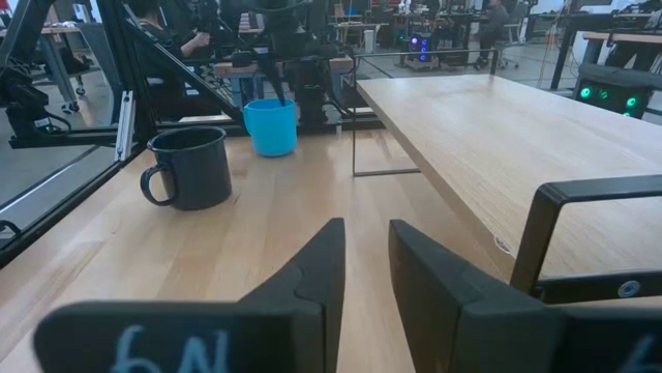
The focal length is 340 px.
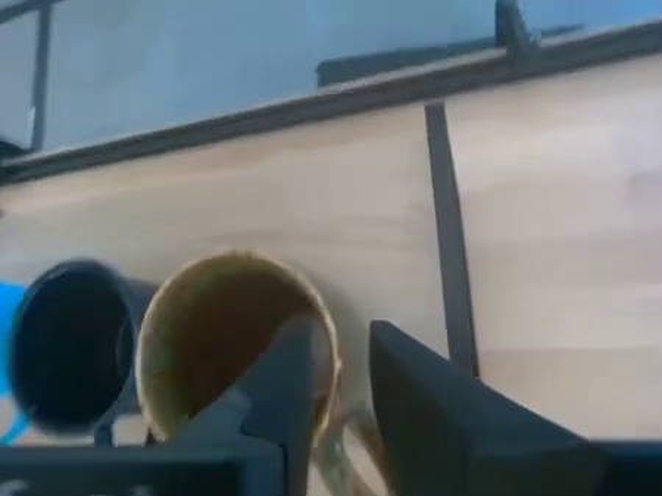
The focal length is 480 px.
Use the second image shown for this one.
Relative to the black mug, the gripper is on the right.
